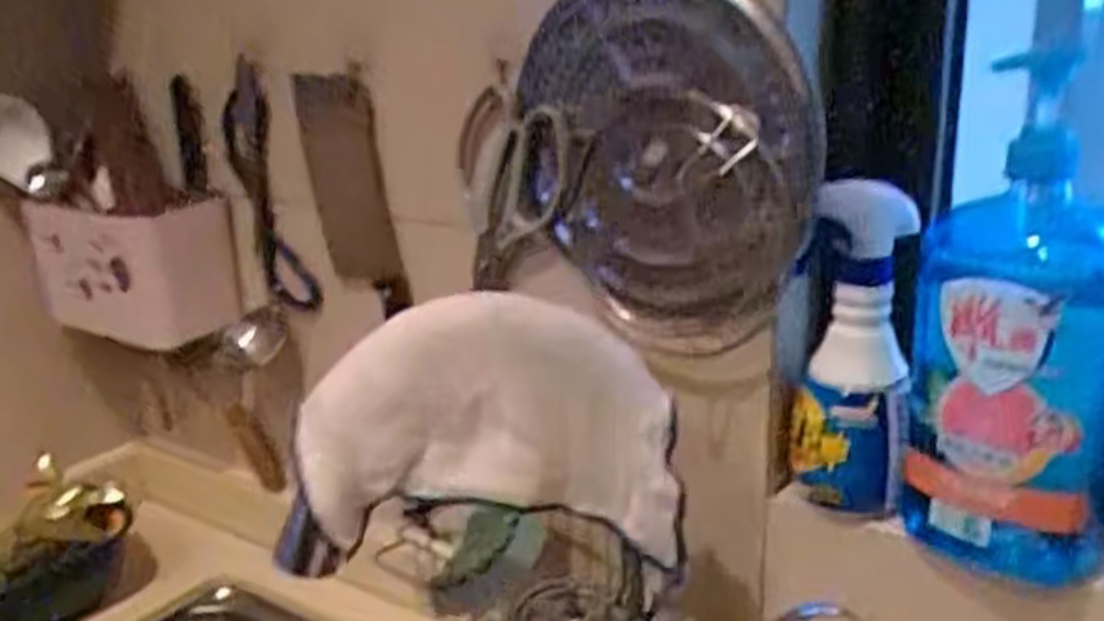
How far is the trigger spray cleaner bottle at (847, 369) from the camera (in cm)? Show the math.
Opposite edges: (879, 180), (836, 511)
Physical span across the line of sight ≈ 20.2 cm
Span in the image = sqrt((879 - 836)^2 + (511 - 180)^2) = 334 px
Focal length ≈ 1030 px
Depth = focal length * physical span / span in the image = 1030 * 20.2 / 334 = 62.3 cm
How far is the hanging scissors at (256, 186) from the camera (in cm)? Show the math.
Opposite edges: (238, 55), (310, 311)
Physical span across the line of sight ≈ 23.1 cm
Span in the image = sqrt((310 - 238)^2 + (311 - 55)^2) = 266 px
Depth = focal length * physical span / span in the image = 1030 * 23.1 / 266 = 89.4 cm
